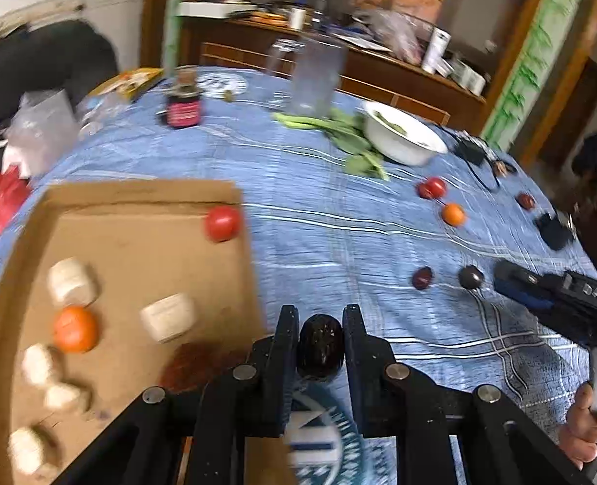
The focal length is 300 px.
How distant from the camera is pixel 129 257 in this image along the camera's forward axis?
0.23 meters

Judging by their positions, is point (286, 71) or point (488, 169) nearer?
point (488, 169)

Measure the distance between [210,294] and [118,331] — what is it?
0.08 m

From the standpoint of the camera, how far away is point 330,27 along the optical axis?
89.7cm

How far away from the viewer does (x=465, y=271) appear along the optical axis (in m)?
0.29

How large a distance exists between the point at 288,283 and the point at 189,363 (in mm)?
106

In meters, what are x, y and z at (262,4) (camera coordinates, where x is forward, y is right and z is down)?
(0.948, -0.173, -0.980)

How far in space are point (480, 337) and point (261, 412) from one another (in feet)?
0.86

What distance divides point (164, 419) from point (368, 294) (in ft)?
0.72

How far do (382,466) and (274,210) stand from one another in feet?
0.84

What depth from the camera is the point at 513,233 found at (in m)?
0.39

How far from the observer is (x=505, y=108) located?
0.90 metres

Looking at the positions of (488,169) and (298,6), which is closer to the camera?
(488,169)

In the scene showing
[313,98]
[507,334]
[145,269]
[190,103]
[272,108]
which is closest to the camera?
[145,269]

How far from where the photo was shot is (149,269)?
0.741ft

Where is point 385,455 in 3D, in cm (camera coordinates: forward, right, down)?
(16.2, 5.7, 14.8)

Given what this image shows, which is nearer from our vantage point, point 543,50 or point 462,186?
point 462,186

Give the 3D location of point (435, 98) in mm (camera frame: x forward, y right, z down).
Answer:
(861, 460, -493)

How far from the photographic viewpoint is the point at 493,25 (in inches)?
28.95

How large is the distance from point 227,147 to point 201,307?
0.732 ft

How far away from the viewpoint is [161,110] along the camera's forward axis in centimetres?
40.3

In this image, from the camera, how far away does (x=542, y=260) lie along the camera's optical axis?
1.198 feet

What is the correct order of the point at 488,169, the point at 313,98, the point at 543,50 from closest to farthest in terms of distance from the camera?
the point at 313,98, the point at 488,169, the point at 543,50
